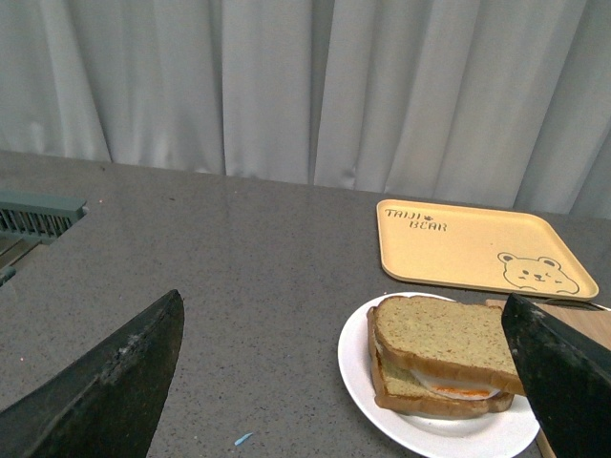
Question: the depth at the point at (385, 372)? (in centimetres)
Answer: 36.6 centimetres, roughly.

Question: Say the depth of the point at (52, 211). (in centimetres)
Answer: Its depth is about 65.4 centimetres.

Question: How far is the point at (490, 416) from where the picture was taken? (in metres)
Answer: Approximately 0.357 metres.

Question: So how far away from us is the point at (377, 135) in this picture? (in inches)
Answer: Its depth is about 27.5 inches.

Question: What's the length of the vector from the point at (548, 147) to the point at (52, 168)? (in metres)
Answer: About 0.974 metres, straight-line.

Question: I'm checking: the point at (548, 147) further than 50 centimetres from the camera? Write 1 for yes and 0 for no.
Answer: 1

